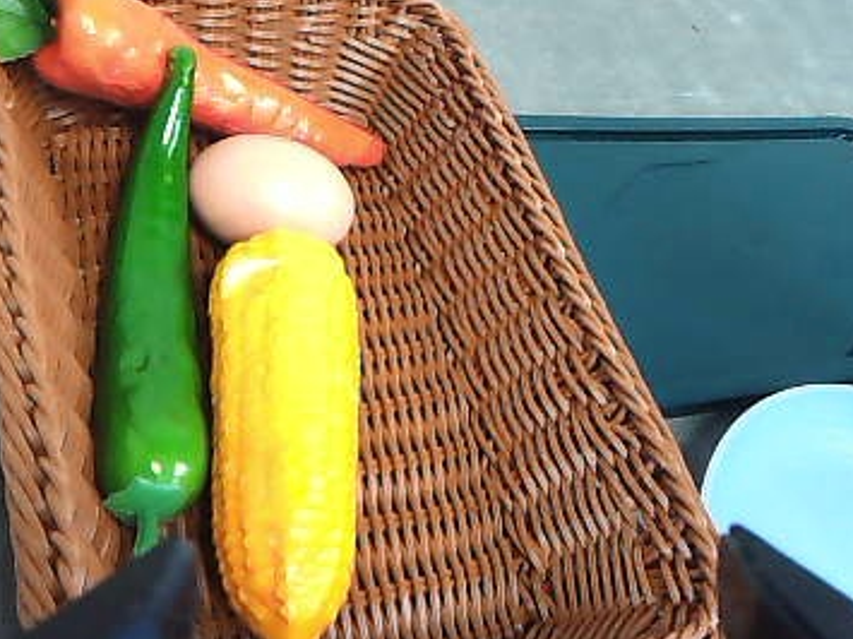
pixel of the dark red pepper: not visible
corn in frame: yes
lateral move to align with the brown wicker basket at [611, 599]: right 4.7 cm
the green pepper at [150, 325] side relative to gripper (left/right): left
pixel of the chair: chair not found
